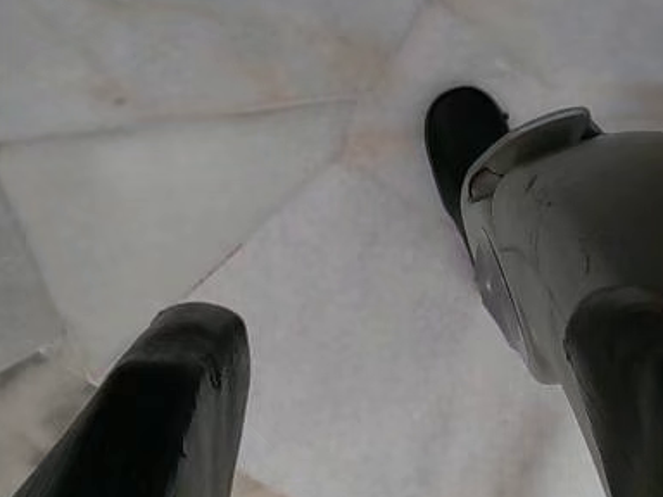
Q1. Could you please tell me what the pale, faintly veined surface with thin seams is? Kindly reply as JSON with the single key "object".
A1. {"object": "stone floor, likely marble"}

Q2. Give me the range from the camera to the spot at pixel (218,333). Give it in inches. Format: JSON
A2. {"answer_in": 3.4}

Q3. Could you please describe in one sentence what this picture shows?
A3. The picture looks down past two dark gripper fingers at a pale stone floor, with a rounded grey object on the right that has a black, rounded piece sticking out beyond its edge.

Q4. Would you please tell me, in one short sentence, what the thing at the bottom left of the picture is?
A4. It appears to be a dark finger of the gripper.

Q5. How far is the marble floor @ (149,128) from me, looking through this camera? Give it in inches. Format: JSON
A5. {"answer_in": 24.5}

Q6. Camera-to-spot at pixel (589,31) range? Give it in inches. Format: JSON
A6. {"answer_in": 22.5}

